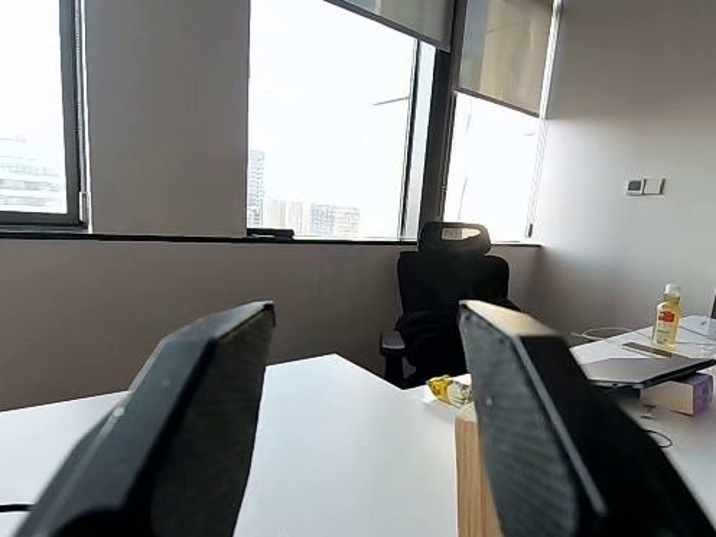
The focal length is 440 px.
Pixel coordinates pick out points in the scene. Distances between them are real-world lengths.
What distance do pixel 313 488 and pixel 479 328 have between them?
1.746 feet

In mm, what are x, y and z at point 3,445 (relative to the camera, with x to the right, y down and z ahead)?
(-459, 231, 586)

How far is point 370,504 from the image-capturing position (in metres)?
0.517

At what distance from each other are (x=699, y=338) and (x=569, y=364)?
5.204 feet

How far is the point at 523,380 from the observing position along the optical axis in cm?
6.6

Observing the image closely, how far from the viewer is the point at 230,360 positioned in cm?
7.7

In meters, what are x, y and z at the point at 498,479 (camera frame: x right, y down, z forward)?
(0.025, 0.038, 0.076)

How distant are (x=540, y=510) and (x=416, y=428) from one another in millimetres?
684

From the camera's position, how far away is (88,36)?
1.153 m

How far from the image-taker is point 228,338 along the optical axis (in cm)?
7.8

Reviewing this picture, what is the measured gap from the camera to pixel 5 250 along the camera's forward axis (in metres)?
1.075

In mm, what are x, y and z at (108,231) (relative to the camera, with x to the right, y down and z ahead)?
(-665, -97, 1230)

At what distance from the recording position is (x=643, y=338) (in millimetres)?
1280

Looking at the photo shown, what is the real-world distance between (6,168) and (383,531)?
1254 millimetres

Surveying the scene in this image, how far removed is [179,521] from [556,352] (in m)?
0.061

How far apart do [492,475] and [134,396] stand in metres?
0.062

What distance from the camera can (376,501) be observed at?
20.59 inches

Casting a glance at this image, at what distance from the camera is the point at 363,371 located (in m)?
0.933
